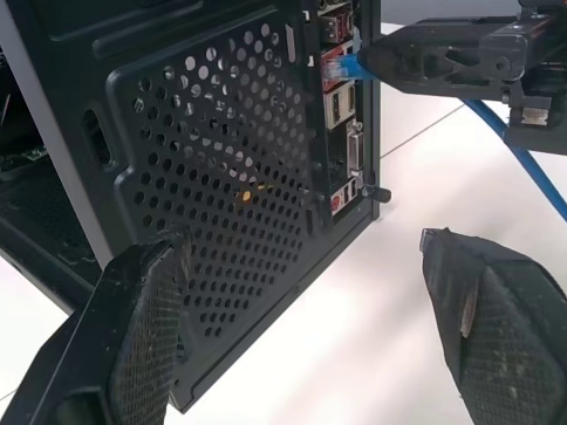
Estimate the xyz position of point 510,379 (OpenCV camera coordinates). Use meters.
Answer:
(0.034, 0.025, 0.069)

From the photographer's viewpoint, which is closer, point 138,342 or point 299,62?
point 138,342

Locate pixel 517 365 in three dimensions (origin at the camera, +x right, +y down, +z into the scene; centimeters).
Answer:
(3.4, 2.2, 6.8)

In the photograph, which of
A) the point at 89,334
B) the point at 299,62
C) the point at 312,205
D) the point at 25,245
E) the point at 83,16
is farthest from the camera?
the point at 25,245

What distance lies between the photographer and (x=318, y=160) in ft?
0.81

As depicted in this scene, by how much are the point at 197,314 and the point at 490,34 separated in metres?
0.16

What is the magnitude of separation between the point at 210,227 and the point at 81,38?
0.301 ft

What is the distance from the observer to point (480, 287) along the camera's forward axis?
0.08 meters

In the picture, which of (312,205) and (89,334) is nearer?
(89,334)

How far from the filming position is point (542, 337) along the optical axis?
0.06 meters

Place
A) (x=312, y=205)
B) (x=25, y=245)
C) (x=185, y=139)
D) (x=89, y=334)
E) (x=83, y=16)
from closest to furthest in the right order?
(x=89, y=334), (x=83, y=16), (x=185, y=139), (x=312, y=205), (x=25, y=245)

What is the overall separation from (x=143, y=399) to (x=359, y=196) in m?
0.24

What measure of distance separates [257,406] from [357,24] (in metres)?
0.20

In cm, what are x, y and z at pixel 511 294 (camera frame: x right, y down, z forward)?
(3.4, 1.2, 7.0)

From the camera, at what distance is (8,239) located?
0.34 meters

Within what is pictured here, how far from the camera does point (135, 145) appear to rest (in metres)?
0.16

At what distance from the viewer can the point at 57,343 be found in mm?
65

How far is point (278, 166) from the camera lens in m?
0.22

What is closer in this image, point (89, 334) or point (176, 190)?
point (89, 334)

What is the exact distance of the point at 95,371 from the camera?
0.197ft

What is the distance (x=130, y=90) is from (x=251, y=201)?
82 millimetres

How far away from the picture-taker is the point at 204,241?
19.7 cm
